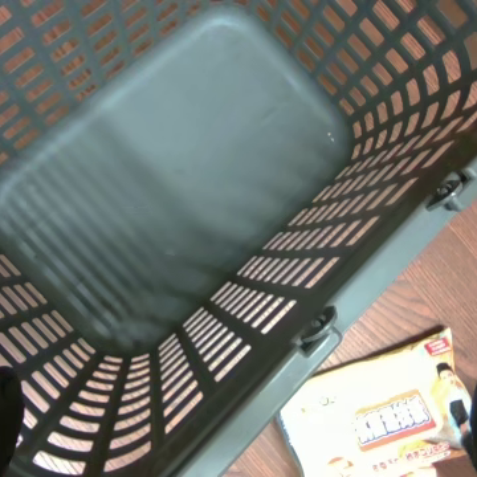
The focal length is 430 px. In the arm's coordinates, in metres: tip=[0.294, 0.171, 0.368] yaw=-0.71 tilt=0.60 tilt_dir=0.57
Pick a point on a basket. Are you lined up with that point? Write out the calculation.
Basket: at (139, 183)
Going straight down, the gripper lands at: (170, 310)
Error right in the image ≈ -0.036 m
Error up in the image ≈ 0.130 m
Image right, in the arm's axes = (cos(yaw), sin(yaw)) = (cos(-0.71), sin(-0.71)) = (0.758, -0.652)
Image up, in the arm's axes = (-sin(yaw), cos(yaw)) = (0.652, 0.758)
Move = error right * image right + error up * image up = -0.036 * (0.758, -0.652) + 0.130 * (0.652, 0.758) = (0.057, 0.122) m
Target = tip + move = (0.294, 0.171) + (0.057, 0.122) = (0.351, 0.293) m
Distance to move = sqrt(0.057^2 + 0.122^2) = 0.135 m
Lined up (within 0.02 m)? 0.135 >= 0.02, so no
